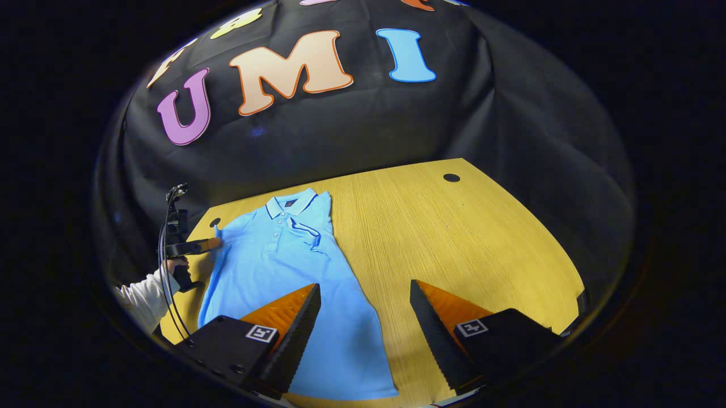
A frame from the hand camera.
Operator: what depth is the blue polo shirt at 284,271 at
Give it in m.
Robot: About 0.325 m.
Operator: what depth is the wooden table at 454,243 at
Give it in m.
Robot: About 0.331 m.
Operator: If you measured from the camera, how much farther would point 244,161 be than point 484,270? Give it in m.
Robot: About 0.245 m.
